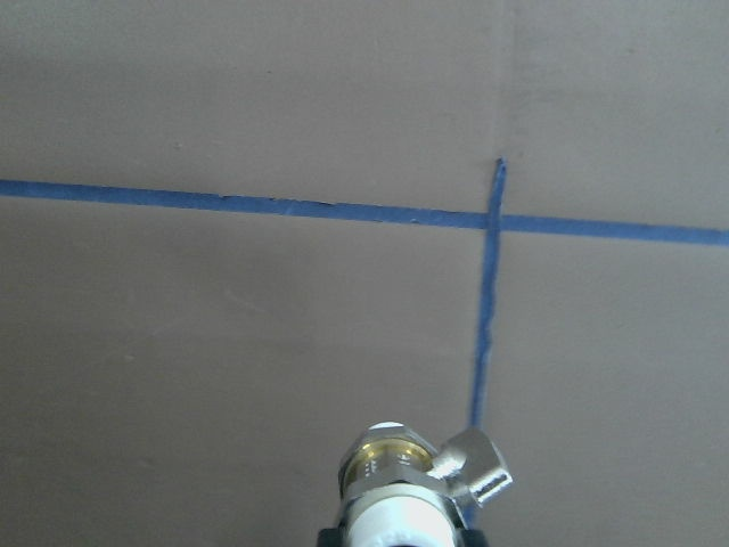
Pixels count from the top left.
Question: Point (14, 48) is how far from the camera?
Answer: Estimated at 32.8 centimeters.

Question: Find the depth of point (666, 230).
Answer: Around 32.5 centimeters.

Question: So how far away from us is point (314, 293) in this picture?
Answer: About 32.5 centimeters from the camera.

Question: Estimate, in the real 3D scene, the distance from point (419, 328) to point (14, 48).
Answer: approx 30.6 centimeters

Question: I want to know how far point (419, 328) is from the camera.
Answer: Point (419, 328) sits about 32.5 centimeters away.

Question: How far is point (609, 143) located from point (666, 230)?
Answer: Roughly 6.4 centimeters in a straight line.

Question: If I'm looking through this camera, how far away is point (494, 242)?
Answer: Point (494, 242) sits about 32.6 centimeters away.

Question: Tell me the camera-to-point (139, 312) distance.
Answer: It's about 32.4 centimeters away.

